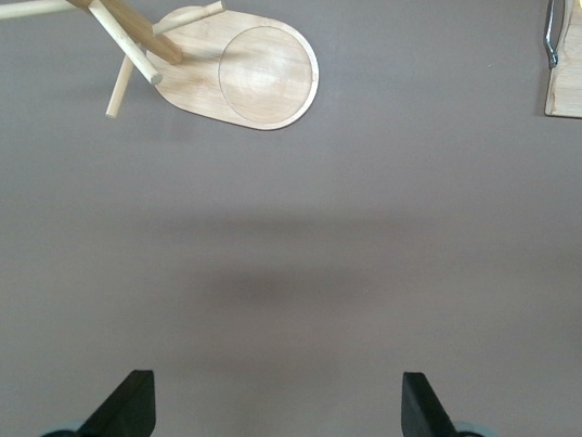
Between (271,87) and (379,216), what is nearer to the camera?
(271,87)

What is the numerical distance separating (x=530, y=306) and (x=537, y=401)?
6.46 inches

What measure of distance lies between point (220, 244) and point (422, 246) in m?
0.284

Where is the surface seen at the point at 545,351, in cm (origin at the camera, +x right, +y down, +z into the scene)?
(39.2, 20.5, 62.5)

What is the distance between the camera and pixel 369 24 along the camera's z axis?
534 millimetres

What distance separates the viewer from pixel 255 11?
1.740 ft

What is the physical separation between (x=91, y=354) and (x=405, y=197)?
19.91 inches

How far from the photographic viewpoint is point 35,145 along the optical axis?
0.561 m

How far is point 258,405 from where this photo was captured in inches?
25.11

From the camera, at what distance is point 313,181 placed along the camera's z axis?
572 mm

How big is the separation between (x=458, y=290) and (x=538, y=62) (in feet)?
1.080

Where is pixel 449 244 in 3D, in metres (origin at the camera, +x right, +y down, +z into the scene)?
(0.226, 0.037, 0.591)

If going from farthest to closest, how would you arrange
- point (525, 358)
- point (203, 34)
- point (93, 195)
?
point (525, 358) → point (93, 195) → point (203, 34)

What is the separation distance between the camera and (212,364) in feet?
2.048

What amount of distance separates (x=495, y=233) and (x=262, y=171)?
34.2 cm

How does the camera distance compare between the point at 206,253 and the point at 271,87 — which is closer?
the point at 271,87

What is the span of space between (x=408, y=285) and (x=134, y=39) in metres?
0.461

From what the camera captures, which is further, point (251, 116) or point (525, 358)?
point (525, 358)

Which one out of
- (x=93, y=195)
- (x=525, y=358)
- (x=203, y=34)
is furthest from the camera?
(x=525, y=358)

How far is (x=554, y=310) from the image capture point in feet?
2.009

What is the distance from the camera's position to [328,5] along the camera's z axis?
53.0 cm

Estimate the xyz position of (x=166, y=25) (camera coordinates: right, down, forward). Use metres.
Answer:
(-0.122, -0.189, 0.415)

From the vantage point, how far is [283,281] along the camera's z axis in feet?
1.967
